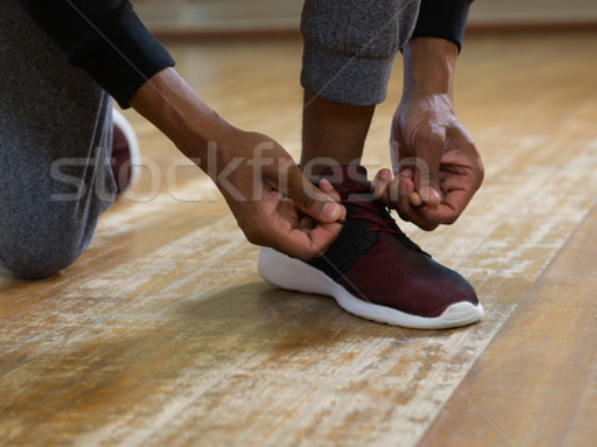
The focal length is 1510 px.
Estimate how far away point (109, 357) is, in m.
1.578
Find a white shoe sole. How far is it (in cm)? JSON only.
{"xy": [354, 305], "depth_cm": 168.7}
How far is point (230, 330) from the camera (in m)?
1.657
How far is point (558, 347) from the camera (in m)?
1.573
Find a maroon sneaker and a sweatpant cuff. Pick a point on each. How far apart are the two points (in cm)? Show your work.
Maroon sneaker: pixel (376, 268), depth ≈ 168.0 cm
Sweatpant cuff: pixel (344, 75), depth ≈ 166.4 cm
Offset across the image ≈ 21.7 cm
Depth offset = 168.0 − 166.4 = 1.6 cm
Distance = √(offset across the image² + depth offset²) = √(21.7² + 1.6²) = 21.8 cm
